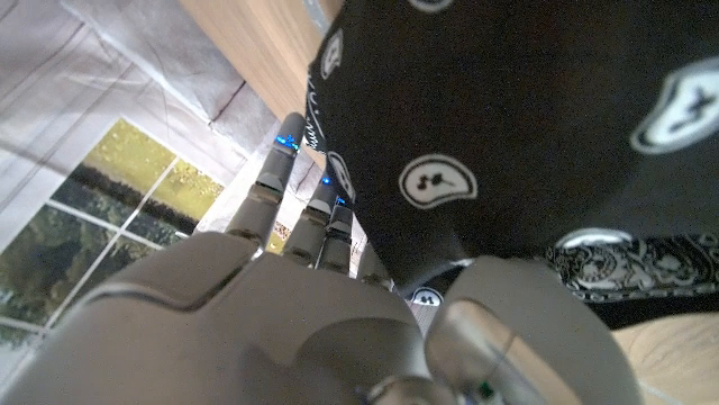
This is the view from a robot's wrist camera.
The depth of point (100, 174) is 0.332 meters.
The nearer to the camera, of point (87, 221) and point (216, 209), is point (87, 221).
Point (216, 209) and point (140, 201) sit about 0.099 meters from each other.
